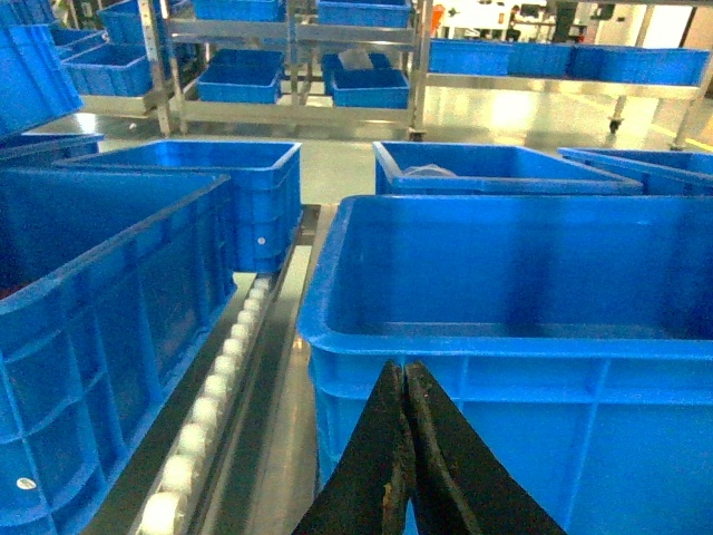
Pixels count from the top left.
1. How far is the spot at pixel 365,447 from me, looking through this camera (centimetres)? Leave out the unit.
7.6
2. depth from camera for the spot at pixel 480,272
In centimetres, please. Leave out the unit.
52.6
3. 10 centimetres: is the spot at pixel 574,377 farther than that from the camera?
Yes.
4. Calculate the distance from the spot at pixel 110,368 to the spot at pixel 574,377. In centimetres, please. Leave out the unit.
30.2
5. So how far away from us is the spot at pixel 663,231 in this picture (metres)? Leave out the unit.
0.515
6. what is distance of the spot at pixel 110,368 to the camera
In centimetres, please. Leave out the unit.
32.1
